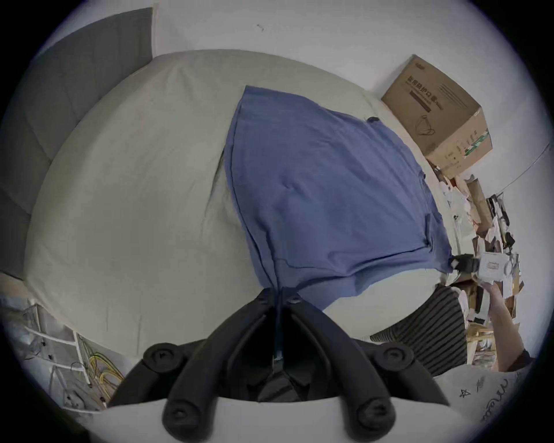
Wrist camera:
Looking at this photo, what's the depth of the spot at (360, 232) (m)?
0.244 metres
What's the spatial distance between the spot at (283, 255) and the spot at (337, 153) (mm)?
237 millimetres
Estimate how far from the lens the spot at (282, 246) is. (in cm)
19.9 centimetres
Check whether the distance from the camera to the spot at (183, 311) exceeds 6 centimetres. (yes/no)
yes
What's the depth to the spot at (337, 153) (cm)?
29.8 centimetres
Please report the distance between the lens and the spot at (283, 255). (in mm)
194 millimetres
